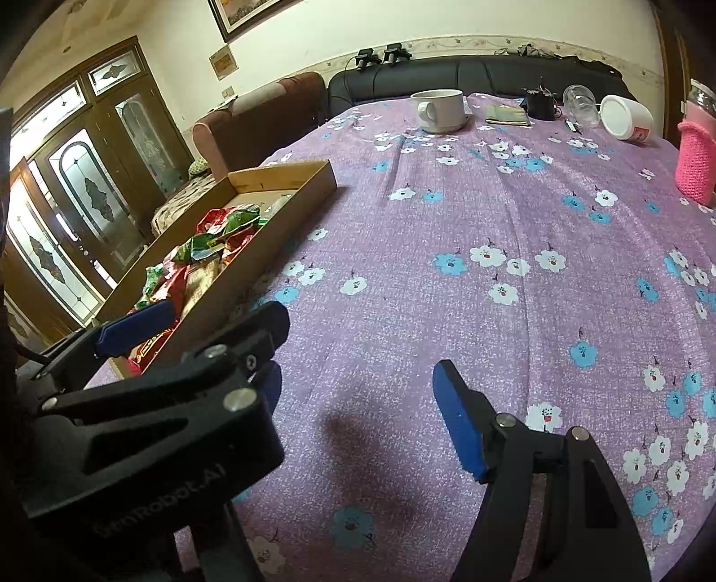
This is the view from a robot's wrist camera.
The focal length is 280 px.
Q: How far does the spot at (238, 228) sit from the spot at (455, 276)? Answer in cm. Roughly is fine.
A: Roughly 20 cm in a straight line.
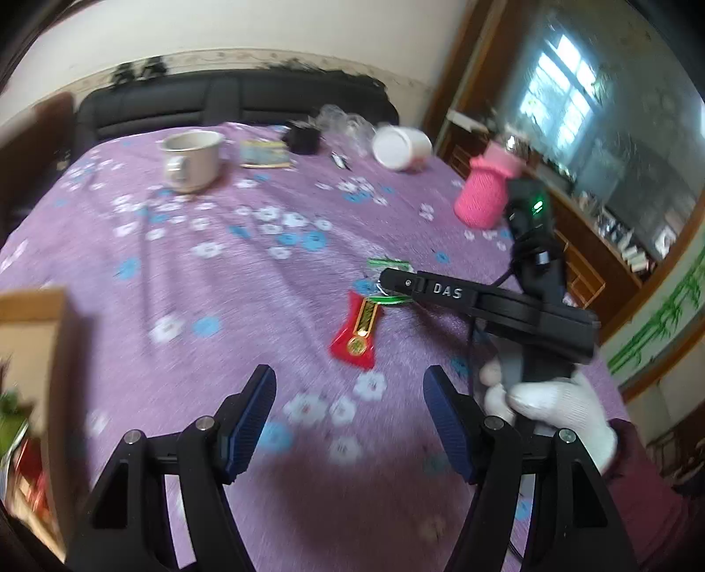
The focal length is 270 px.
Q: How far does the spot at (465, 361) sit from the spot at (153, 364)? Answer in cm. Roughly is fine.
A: Roughly 25 cm in a straight line.
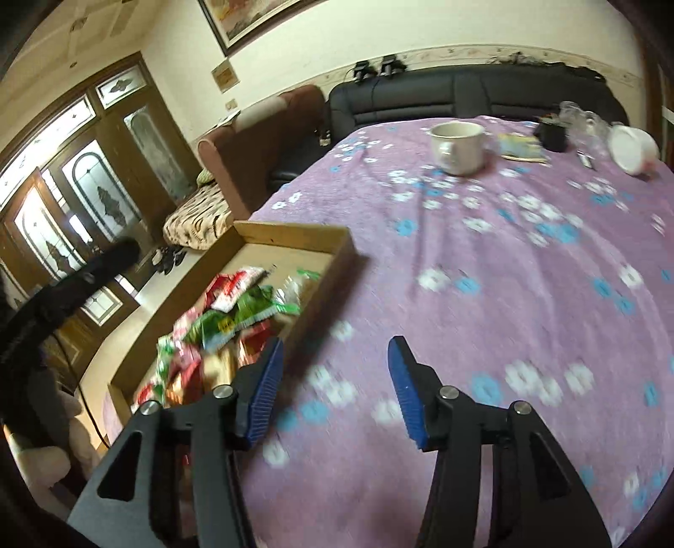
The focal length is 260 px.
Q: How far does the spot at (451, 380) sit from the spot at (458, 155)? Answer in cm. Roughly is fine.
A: Roughly 28 cm in a straight line.
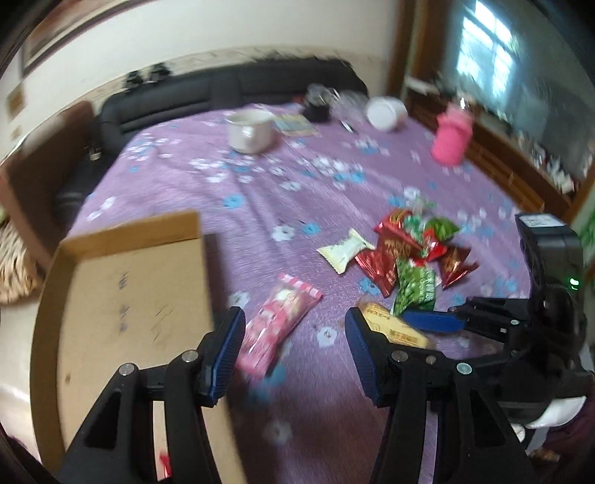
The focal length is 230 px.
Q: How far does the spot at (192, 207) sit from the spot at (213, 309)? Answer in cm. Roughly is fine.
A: Roughly 15 cm in a straight line.
